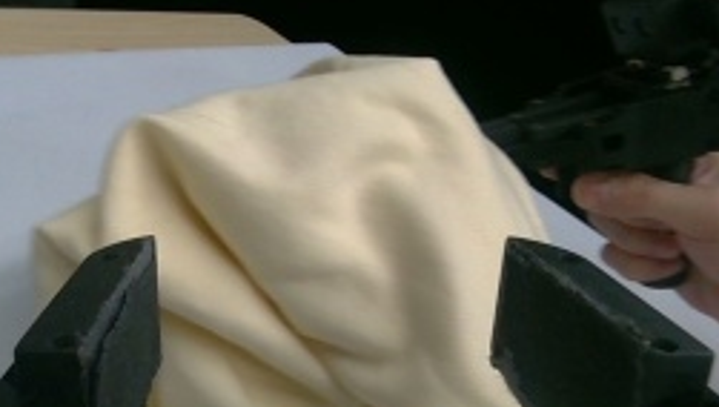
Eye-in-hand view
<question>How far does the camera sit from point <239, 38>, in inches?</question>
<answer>23.7 inches</answer>
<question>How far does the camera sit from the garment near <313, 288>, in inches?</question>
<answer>5.9 inches</answer>
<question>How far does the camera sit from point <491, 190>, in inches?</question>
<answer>7.1 inches</answer>
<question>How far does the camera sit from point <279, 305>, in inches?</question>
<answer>5.9 inches</answer>
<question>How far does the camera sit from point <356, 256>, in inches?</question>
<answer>6.0 inches</answer>
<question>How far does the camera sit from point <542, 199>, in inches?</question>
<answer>22.3 inches</answer>
